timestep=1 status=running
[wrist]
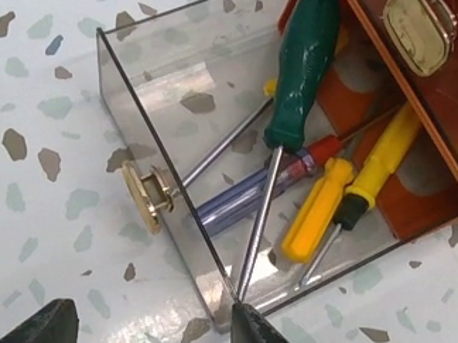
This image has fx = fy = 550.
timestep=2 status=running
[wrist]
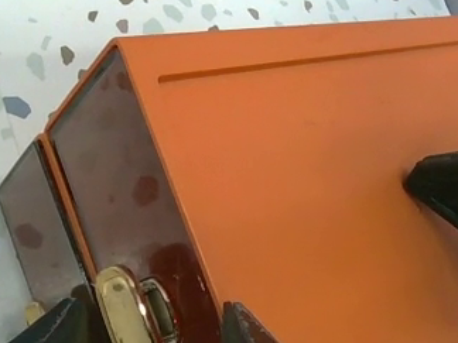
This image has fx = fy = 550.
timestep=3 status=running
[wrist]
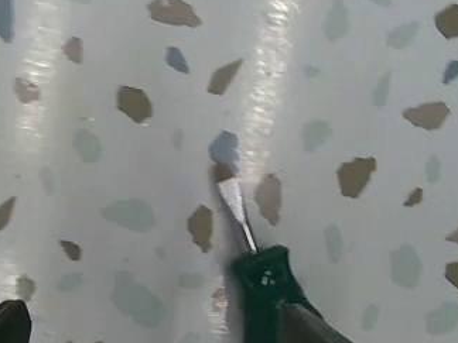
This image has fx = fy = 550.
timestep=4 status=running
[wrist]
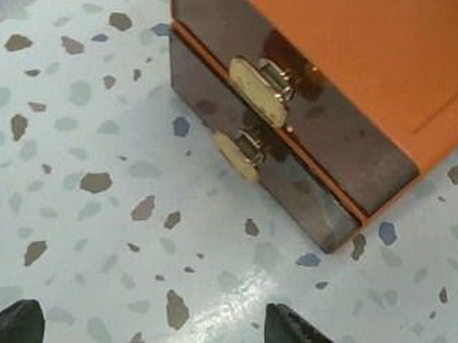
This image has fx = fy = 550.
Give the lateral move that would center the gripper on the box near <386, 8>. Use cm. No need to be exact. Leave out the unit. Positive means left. -10
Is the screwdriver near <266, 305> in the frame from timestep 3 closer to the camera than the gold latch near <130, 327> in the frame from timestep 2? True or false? false
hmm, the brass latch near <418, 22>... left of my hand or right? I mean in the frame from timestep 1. right
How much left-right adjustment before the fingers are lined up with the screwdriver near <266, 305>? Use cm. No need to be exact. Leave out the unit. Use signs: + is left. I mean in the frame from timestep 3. -4
